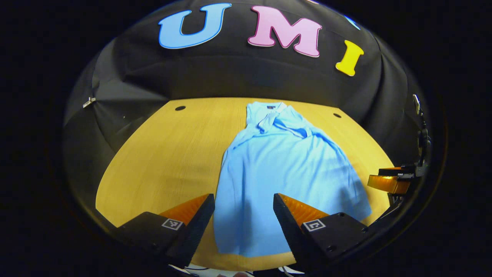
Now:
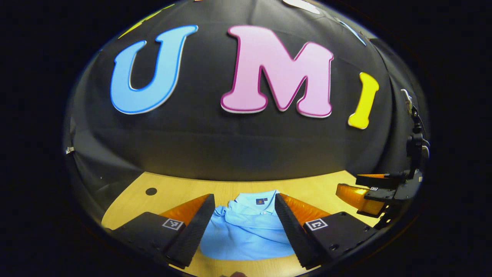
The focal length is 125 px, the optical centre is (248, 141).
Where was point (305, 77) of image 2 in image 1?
[299, 34]
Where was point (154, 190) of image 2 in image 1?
[183, 107]
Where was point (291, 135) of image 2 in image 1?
[291, 64]
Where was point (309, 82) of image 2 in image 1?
[301, 37]
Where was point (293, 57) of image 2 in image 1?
[291, 24]
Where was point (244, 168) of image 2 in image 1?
[258, 84]
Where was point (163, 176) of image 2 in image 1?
[188, 100]
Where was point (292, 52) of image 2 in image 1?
[291, 22]
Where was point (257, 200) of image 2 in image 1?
[268, 106]
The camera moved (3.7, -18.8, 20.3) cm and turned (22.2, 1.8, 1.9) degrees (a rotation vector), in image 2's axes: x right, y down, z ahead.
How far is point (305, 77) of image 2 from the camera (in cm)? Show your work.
Match in image 1: (299, 34)
Lens distortion: too large to triangulate
Depth ≈ 27.3 cm
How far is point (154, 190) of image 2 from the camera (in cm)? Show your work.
Match in image 1: (183, 107)
Lens distortion: too large to triangulate
Depth ≈ 34.1 cm
